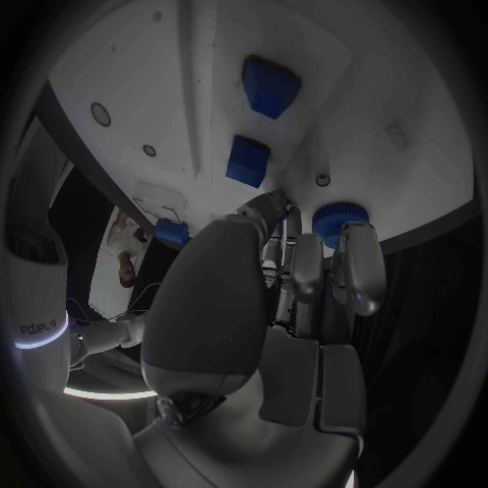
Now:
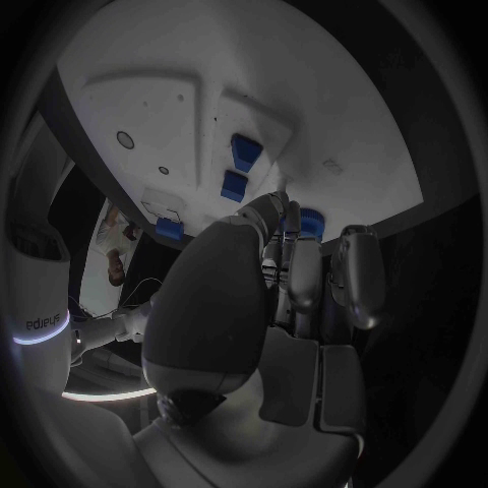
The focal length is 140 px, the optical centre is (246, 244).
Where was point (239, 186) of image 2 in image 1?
[257, 161]
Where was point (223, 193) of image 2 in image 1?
[230, 174]
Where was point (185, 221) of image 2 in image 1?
[188, 222]
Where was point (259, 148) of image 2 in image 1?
[295, 84]
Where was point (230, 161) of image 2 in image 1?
[241, 113]
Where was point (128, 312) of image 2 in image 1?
[133, 318]
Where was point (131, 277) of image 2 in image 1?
[142, 279]
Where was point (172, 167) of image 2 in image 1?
[158, 144]
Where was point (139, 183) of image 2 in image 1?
[130, 176]
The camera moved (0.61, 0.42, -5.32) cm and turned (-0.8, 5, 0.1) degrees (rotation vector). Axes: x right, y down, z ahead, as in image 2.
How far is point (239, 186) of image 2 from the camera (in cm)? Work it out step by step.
Match in image 1: (257, 161)
Lens distortion: too large to triangulate
Depth by eye ≈ 12.6 cm
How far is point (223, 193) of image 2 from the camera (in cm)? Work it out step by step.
Match in image 1: (230, 174)
Lens distortion: too large to triangulate
Depth by eye ≈ 12.8 cm
